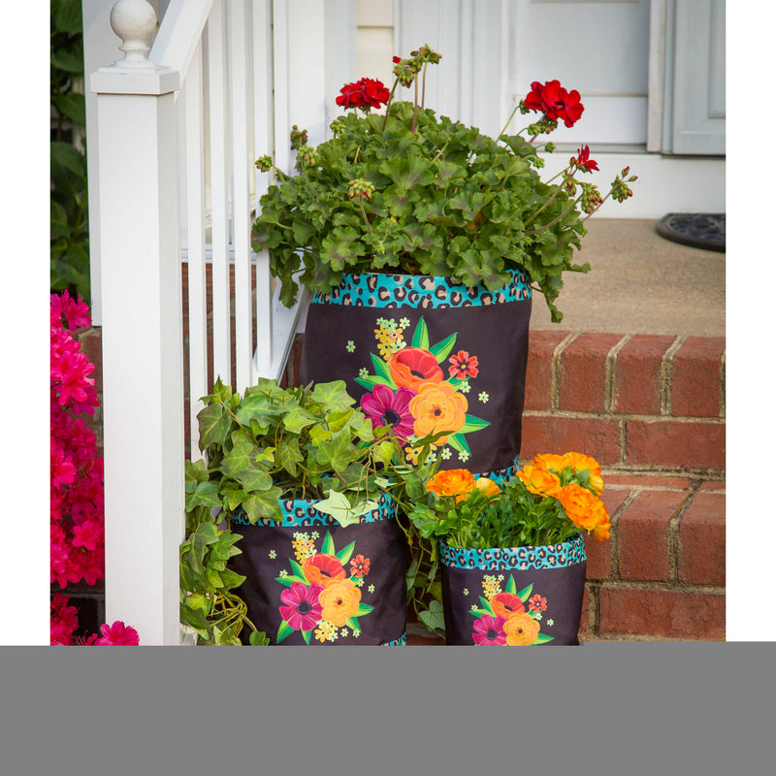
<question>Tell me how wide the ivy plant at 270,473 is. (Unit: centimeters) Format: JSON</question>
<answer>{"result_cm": 29.8}</answer>
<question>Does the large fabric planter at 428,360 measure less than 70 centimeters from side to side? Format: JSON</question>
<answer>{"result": true}</answer>
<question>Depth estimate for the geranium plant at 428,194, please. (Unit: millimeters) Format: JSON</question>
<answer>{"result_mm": 2117}</answer>
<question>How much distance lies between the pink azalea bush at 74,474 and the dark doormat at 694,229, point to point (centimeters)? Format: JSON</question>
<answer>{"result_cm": 151.2}</answer>
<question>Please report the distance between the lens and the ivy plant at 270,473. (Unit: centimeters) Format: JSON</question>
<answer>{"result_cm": 201.3}</answer>
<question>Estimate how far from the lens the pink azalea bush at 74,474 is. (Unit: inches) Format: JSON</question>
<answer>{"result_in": 75.8}</answer>
